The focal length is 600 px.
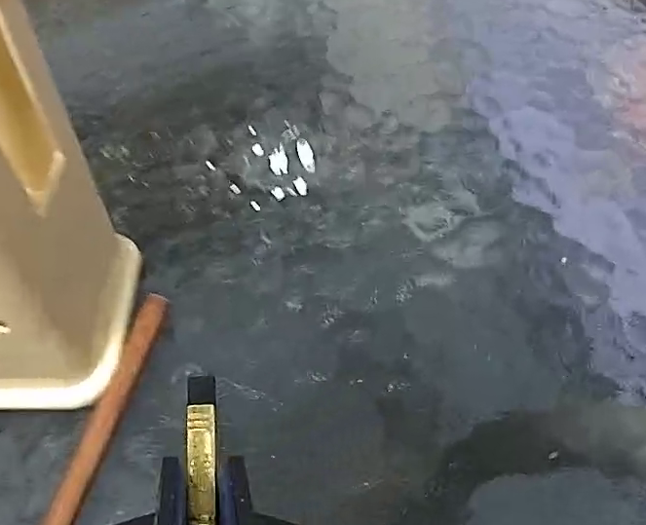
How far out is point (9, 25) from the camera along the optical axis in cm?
11.5

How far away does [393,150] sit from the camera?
214 millimetres

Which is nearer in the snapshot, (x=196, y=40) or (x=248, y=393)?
(x=248, y=393)

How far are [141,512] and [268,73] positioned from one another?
194 mm

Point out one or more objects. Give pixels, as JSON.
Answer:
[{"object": "gold band", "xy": [201, 461]}]

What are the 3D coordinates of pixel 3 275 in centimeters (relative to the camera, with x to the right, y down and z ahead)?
(-6.8, 0.2, 11.6)

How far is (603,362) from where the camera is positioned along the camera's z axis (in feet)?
0.49

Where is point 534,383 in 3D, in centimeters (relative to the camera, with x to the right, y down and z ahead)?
(5.6, 3.0, 14.9)

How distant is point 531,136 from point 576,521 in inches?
5.48

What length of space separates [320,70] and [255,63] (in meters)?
0.03

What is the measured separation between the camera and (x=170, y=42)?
0.968ft

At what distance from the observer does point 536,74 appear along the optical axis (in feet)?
0.79

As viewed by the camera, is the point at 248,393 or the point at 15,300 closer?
the point at 15,300

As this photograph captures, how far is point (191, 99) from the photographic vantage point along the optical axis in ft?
0.83

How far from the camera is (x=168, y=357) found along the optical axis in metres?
0.16

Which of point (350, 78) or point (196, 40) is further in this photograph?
point (196, 40)

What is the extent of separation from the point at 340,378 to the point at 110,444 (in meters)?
0.06

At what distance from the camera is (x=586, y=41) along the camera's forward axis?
0.850 ft
